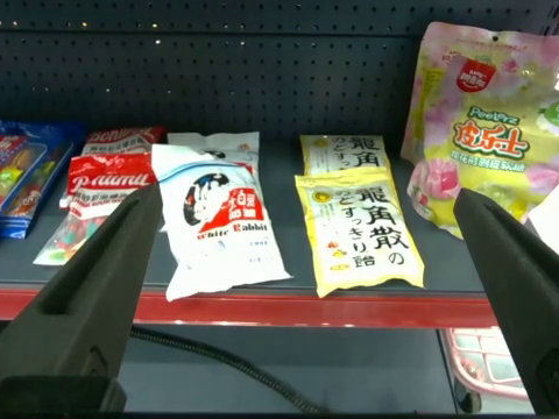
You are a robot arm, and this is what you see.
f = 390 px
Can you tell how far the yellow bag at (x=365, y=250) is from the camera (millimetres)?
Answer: 422 millimetres.
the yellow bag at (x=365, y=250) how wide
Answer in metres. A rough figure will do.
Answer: Approximately 0.11 metres.
